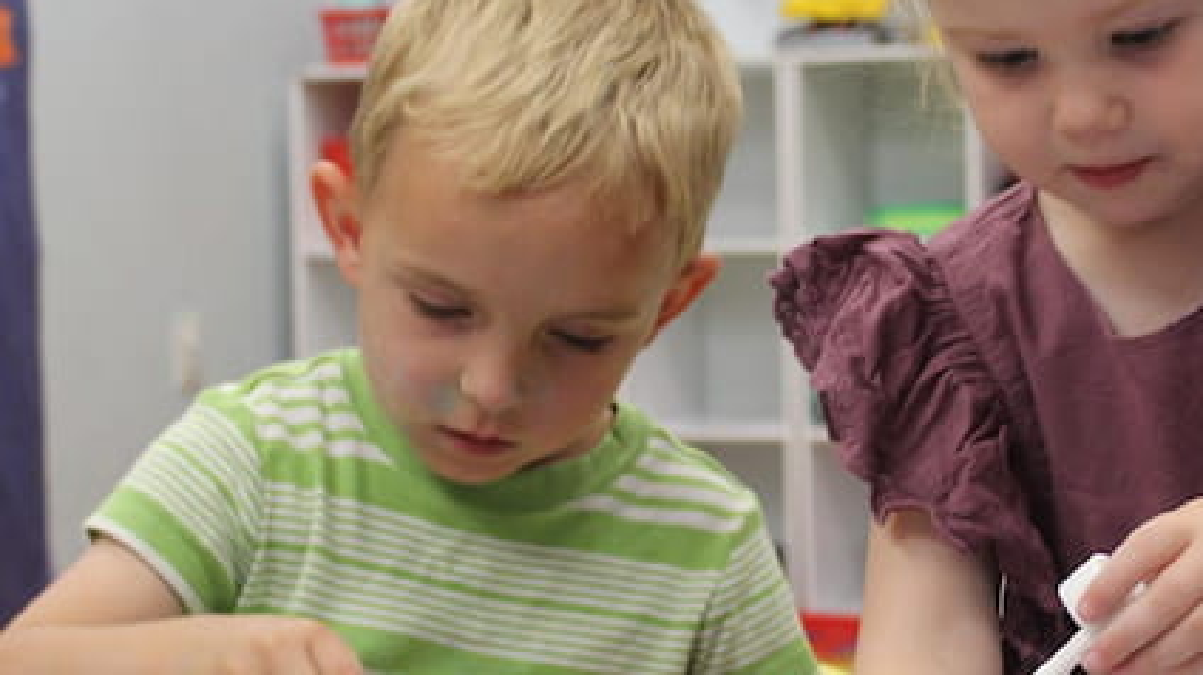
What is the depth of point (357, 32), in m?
4.07
